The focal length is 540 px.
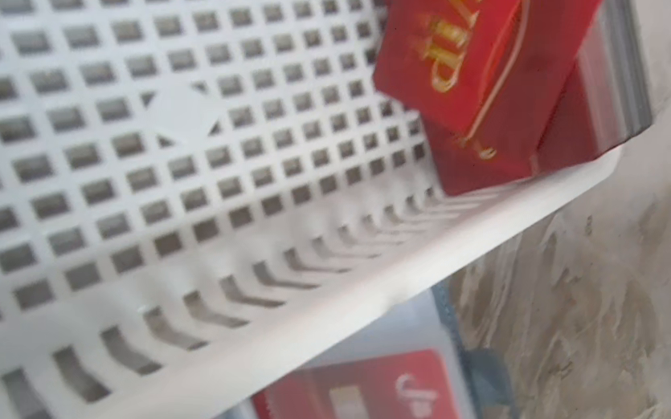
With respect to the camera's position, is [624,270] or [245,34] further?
[624,270]

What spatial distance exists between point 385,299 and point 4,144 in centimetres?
8.2

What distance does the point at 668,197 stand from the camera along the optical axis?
0.287 m

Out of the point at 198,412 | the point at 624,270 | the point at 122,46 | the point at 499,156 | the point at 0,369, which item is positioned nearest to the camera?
the point at 198,412

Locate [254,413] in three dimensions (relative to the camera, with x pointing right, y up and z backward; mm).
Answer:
(-20, -50, -137)

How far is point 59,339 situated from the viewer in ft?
0.406

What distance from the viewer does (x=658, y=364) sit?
0.269m

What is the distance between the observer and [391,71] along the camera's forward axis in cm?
17.3

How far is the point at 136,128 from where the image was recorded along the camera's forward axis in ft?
0.450

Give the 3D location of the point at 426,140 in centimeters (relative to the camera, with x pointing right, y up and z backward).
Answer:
(3.2, 2.1, -18.8)

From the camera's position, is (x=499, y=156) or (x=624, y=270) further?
(x=624, y=270)

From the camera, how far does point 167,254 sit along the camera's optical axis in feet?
0.458

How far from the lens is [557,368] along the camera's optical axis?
21.9cm

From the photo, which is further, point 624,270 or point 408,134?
point 624,270

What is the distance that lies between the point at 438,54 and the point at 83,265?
0.351 ft

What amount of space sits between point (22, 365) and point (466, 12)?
5.33 inches

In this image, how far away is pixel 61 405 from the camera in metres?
0.121

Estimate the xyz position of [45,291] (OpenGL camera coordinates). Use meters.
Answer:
(-0.060, -0.018, -0.125)

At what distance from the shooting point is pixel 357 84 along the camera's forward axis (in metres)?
0.177

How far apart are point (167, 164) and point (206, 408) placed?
0.210 feet

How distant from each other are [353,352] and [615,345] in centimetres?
19.0

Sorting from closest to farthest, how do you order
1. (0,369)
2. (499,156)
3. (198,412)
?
1. (198,412)
2. (0,369)
3. (499,156)

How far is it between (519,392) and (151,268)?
0.147m
